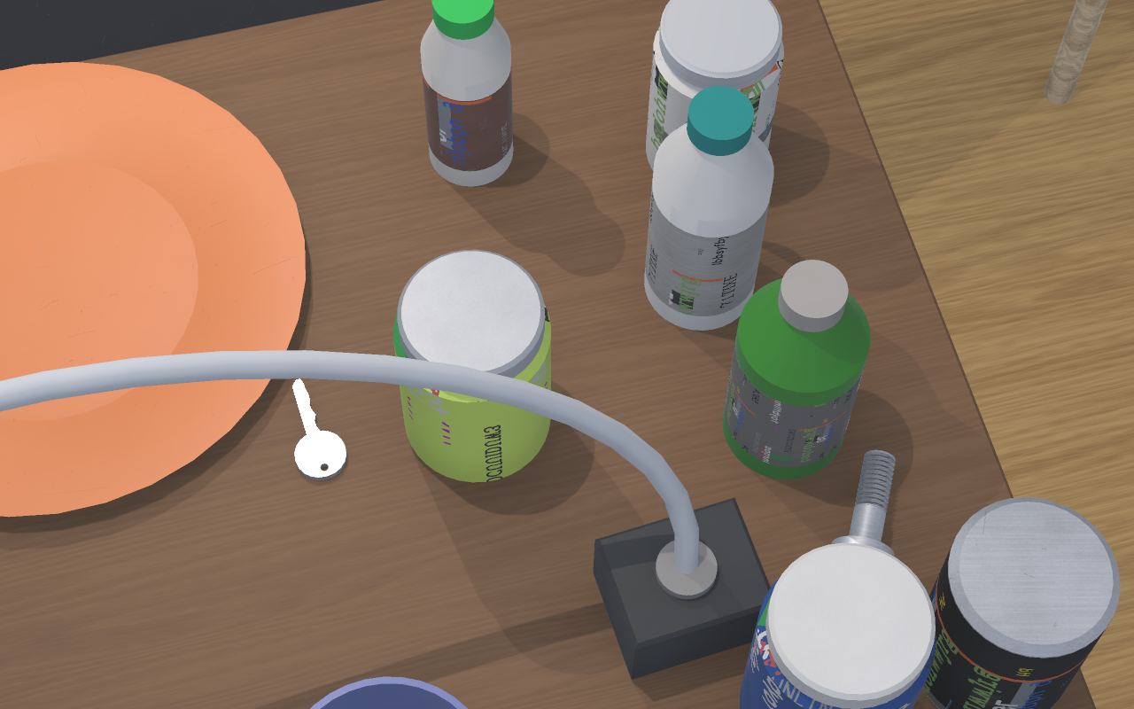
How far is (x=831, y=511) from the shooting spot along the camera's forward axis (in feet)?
3.398

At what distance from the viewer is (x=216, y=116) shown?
1.125 m

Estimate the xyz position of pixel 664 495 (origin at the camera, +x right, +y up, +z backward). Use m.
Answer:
(0.043, -0.063, -0.936)

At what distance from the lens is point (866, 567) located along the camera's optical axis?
895mm

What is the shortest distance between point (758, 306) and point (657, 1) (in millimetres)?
279

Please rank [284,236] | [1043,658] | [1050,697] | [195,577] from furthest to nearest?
[284,236], [195,577], [1050,697], [1043,658]

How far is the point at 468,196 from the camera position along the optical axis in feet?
3.673

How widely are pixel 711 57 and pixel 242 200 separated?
26.1 centimetres

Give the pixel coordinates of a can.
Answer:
(1019, 606)

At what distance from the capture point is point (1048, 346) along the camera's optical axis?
2.015 m

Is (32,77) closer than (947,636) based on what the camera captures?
No

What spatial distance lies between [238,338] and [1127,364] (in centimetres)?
117.4

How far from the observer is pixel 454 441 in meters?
0.997

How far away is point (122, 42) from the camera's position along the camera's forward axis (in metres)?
1.357

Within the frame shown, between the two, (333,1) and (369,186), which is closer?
(369,186)

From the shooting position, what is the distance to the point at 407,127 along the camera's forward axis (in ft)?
3.739

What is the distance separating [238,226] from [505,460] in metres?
0.200

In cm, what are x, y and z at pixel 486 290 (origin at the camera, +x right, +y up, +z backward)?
(-3.7, 2.9, -96.2)
